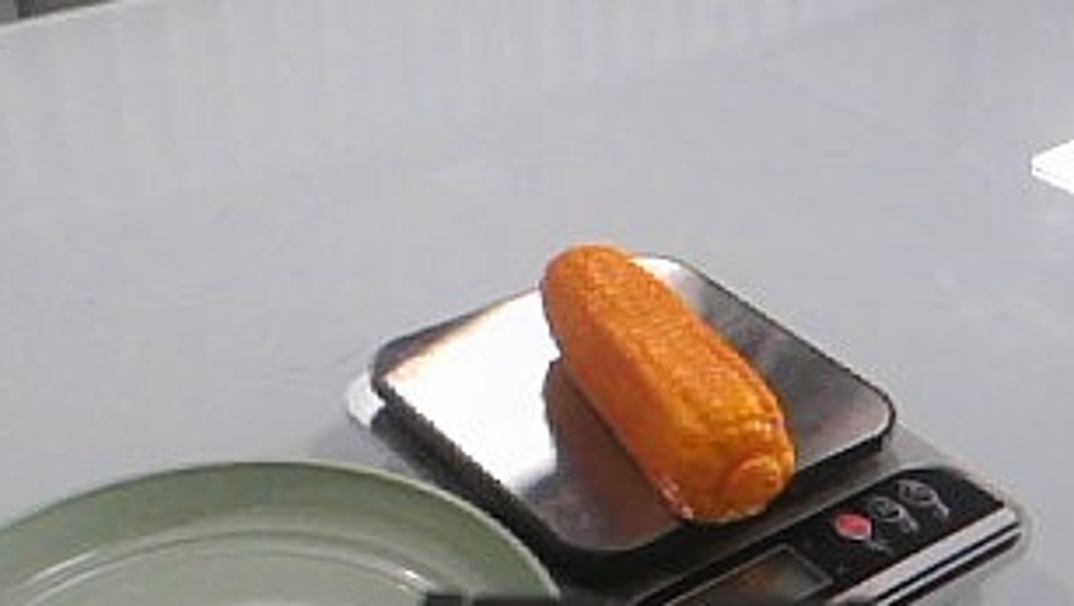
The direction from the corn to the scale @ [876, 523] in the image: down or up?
down

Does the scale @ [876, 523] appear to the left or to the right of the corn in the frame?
right

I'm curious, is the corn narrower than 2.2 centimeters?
No

